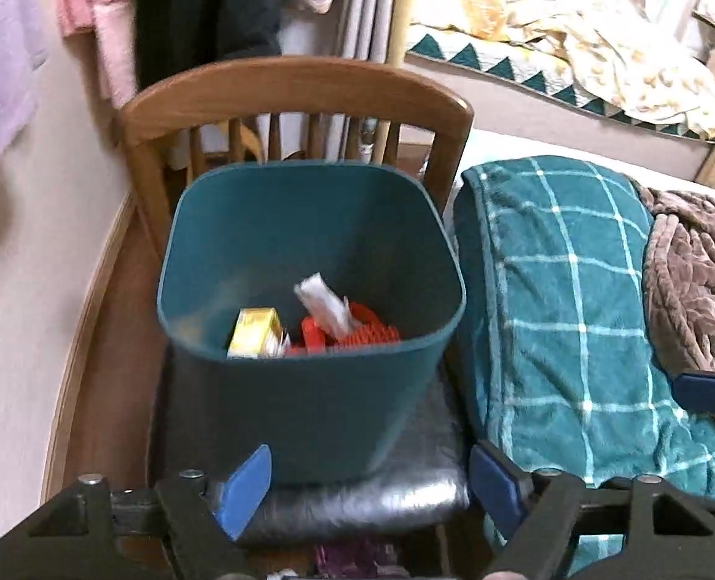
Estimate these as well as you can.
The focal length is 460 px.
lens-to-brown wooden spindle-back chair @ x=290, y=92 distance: 54 centimeters
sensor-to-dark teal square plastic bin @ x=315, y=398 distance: 33 centimeters
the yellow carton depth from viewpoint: 52 centimeters
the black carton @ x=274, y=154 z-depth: Not found
